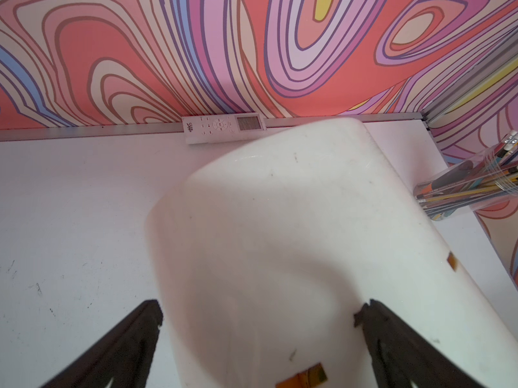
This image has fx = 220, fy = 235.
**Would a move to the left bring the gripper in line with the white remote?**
Yes.

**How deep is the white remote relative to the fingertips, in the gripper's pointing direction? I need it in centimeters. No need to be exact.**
34

